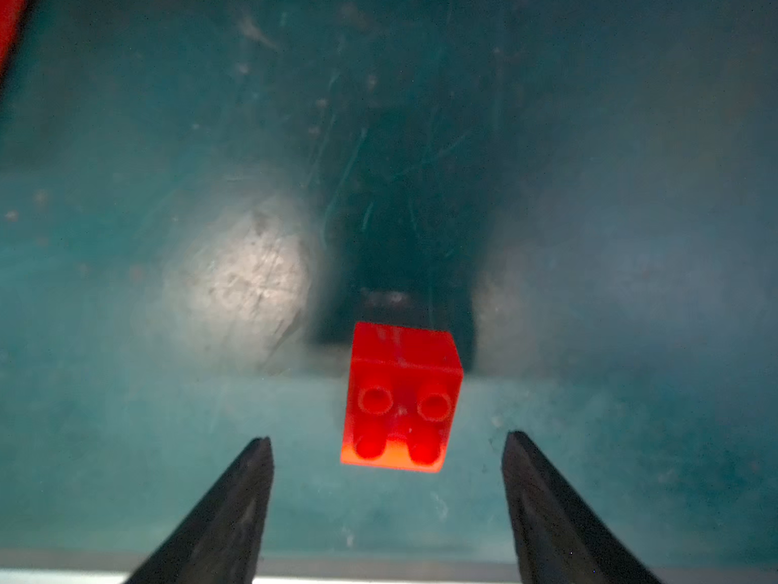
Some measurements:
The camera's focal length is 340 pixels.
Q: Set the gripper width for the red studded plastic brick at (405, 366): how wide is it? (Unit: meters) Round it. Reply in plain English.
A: 0.03 m wide.
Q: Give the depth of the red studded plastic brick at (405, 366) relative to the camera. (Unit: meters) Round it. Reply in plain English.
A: Maybe 0.10 m.
